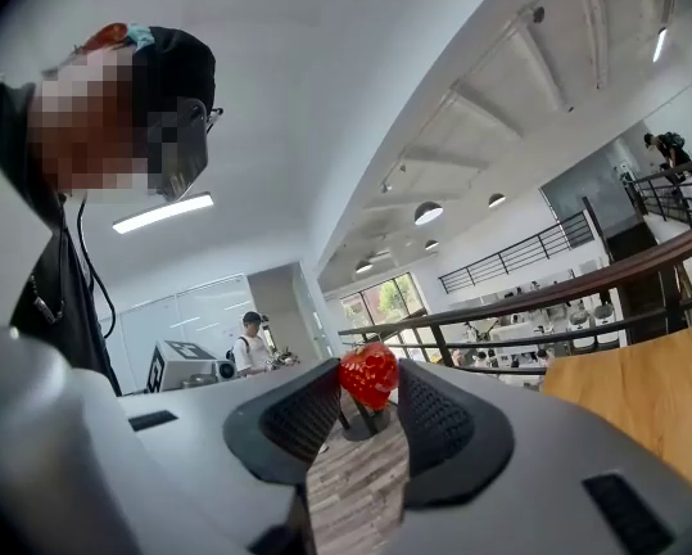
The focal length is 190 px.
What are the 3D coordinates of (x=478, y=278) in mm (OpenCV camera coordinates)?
(3108, 24, 3997)

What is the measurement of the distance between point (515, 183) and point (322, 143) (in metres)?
3.631

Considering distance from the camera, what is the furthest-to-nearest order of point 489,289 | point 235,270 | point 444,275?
point 444,275 > point 489,289 > point 235,270

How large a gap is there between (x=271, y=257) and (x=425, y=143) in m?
2.470

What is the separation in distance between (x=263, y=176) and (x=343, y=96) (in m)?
1.311

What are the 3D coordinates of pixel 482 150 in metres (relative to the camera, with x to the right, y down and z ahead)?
(2.196, -2.111, 2.418)

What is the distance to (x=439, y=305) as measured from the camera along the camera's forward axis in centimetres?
489.5

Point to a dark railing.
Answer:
(561,285)

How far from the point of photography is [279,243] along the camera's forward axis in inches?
88.98

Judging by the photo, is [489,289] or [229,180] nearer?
[229,180]

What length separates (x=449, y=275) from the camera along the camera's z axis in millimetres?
4723

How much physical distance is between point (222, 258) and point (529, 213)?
4.974m

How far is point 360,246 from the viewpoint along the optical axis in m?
4.295

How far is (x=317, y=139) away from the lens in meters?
1.329

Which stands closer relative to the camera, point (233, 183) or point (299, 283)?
point (233, 183)

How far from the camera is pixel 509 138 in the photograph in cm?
213.1

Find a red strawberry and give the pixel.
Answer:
(370,371)

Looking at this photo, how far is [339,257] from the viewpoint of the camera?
14.040 feet

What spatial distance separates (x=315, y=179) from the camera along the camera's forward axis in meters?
1.581
